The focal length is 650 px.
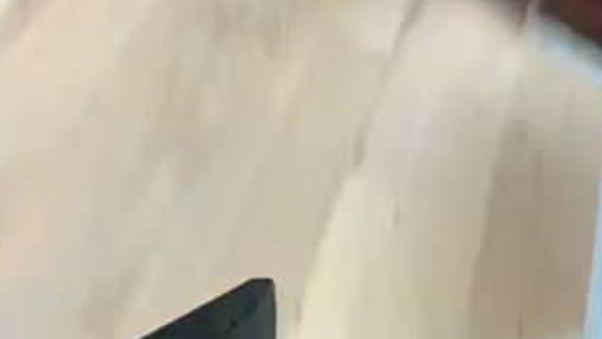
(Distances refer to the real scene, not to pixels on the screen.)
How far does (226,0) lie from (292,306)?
0.617ft

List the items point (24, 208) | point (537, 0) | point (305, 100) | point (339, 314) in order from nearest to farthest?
point (24, 208) → point (339, 314) → point (305, 100) → point (537, 0)

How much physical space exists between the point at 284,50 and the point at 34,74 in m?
0.14

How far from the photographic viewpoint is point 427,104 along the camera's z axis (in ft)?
1.37

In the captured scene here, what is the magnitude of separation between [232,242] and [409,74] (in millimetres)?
170

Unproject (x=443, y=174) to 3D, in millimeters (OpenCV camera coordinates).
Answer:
(90, 3, 398)

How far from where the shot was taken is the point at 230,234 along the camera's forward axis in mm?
339

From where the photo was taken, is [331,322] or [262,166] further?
[262,166]

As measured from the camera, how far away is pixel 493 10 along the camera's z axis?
0.48 meters

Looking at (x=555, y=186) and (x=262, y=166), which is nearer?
(x=262, y=166)

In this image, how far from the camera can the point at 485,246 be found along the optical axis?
384 mm

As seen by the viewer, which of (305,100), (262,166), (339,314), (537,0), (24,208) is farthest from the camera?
(537,0)

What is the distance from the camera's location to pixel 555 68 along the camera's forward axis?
0.47 meters

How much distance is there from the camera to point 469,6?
1.546 ft

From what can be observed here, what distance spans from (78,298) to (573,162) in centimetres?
32.8

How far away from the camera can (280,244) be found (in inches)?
13.55

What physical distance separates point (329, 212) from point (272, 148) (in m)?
0.05

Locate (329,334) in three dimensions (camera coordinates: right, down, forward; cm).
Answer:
(1.6, 8.5, 33.1)

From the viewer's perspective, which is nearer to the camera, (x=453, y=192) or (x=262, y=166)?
(x=262, y=166)

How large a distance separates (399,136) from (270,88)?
84 millimetres

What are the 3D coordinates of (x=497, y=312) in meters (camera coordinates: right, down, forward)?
(0.116, 0.084, 0.367)

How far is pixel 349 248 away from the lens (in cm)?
35.6

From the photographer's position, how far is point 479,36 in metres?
0.46
